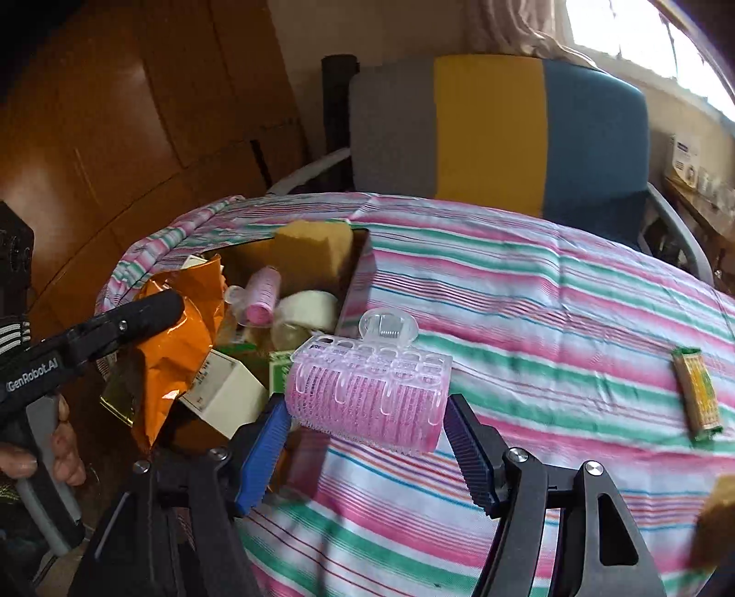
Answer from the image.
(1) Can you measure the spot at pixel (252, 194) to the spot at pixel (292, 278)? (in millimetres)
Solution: ~1159 millimetres
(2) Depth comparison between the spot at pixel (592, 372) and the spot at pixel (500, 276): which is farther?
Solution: My answer is the spot at pixel (500, 276).
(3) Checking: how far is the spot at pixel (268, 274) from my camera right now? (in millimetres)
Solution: The depth is 275 millimetres.
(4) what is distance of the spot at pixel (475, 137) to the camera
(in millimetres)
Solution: It's about 710 millimetres away.
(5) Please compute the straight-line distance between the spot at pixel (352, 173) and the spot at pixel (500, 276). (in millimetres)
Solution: Roughly 977 millimetres in a straight line.
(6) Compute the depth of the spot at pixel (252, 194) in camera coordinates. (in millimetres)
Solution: Roughly 1181 millimetres.
